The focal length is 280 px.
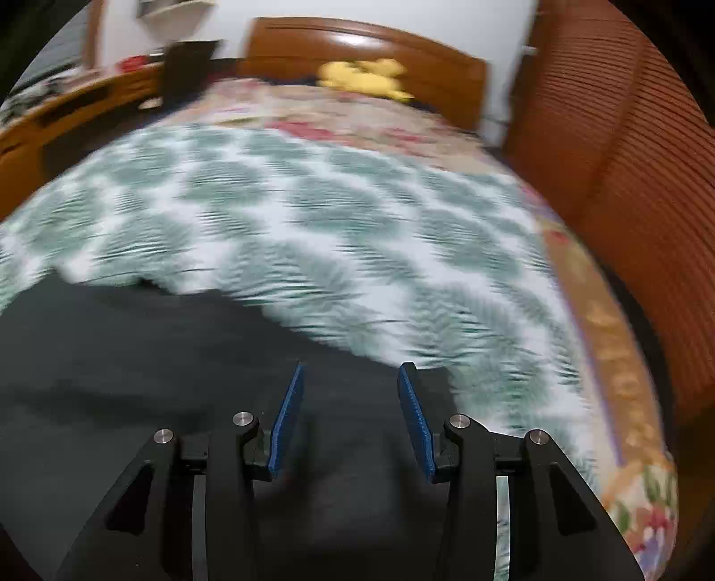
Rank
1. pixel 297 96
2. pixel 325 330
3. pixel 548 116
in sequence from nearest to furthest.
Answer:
pixel 325 330
pixel 548 116
pixel 297 96

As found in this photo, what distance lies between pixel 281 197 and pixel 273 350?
28.6 centimetres

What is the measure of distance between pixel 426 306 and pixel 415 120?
1.10 metres

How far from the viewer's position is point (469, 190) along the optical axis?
0.54 meters

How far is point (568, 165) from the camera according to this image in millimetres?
649

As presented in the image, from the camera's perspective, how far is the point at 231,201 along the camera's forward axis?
365 mm

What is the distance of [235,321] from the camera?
0.621 ft

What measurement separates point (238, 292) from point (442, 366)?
0.682 ft

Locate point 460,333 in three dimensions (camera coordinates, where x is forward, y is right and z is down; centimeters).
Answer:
(26.8, 11.5, 3.8)

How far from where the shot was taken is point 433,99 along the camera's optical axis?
1.21 metres

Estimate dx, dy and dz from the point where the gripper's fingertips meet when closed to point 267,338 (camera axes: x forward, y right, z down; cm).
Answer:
(5.6, -5.8, -0.7)

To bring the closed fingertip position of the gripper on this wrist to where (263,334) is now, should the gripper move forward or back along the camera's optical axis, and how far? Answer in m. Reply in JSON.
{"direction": "forward", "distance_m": 0.057}

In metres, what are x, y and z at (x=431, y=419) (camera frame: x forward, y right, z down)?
(0.083, 0.028, 0.041)

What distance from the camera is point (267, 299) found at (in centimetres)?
25.9

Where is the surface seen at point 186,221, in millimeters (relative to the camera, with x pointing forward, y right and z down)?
(318, -223, -102)

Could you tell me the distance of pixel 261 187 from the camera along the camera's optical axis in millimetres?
405

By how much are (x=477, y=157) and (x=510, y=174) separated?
0.24 meters

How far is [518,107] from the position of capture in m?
0.97

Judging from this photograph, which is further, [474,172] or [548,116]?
[548,116]

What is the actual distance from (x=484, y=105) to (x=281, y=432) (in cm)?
183.7

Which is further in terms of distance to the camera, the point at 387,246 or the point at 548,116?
the point at 548,116

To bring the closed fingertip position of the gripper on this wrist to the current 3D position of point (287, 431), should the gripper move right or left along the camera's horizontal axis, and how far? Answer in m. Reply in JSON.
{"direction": "left", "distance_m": 0.021}

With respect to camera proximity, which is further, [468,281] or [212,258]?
[468,281]

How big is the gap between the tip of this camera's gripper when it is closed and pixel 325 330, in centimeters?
12.0

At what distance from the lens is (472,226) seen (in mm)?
425

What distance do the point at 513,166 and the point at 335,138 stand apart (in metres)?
0.91

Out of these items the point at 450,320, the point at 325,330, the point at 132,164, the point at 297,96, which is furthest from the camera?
the point at 297,96
